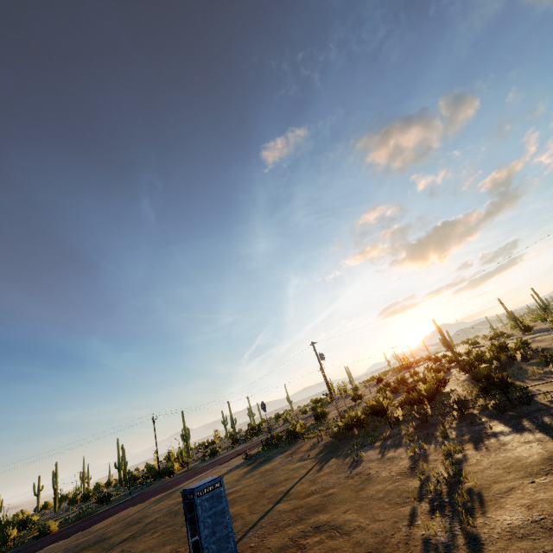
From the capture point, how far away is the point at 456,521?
7.23m

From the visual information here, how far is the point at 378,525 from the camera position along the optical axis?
8391 millimetres

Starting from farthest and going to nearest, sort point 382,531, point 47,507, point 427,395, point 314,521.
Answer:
point 47,507 > point 427,395 > point 314,521 > point 382,531

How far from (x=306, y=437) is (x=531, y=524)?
25.8 m

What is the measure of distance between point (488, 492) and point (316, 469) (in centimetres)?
1073

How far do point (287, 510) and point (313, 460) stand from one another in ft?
25.2

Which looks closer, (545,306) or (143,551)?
(143,551)

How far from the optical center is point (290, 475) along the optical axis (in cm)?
1727

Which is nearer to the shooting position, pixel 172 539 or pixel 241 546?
pixel 241 546

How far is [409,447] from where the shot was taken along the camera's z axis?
13.7 meters

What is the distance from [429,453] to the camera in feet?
41.6

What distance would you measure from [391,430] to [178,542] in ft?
47.2

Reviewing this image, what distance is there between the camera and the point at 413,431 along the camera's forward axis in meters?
17.4

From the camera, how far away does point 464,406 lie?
17.1 m

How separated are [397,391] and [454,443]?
28916 mm

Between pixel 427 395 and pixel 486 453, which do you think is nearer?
pixel 486 453

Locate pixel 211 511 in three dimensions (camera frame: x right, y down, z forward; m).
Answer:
(-1.93, 6.95, 8.19)

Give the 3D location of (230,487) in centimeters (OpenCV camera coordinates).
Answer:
(-326, 1490, 1950)

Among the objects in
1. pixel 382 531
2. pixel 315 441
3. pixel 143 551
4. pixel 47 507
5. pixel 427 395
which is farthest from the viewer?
pixel 47 507

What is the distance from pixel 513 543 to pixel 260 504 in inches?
463

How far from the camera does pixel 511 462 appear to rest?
9266mm

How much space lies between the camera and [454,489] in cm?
886

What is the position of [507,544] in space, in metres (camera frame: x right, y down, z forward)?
(4.90, 5.69, 5.87)
